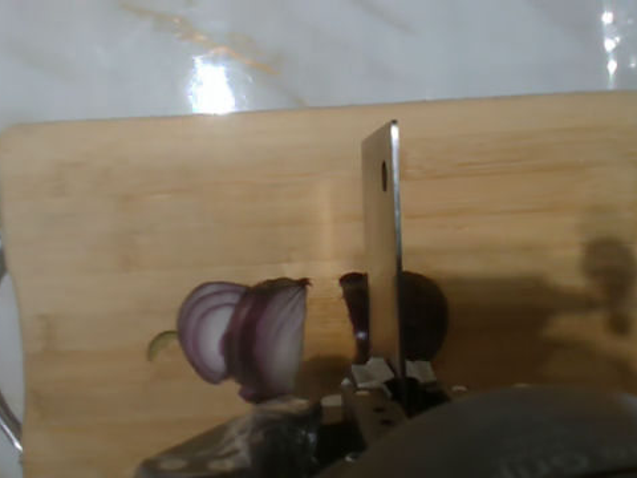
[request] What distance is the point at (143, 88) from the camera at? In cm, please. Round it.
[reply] 32cm
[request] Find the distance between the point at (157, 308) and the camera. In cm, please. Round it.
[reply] 31cm
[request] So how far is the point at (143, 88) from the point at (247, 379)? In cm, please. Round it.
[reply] 16cm
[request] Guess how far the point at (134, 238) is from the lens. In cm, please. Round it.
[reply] 31cm
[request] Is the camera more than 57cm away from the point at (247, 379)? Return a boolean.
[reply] false
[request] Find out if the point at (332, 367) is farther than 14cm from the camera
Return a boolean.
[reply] true
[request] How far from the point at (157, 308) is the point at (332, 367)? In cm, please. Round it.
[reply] 10cm
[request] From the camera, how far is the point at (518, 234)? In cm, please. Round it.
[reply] 32cm
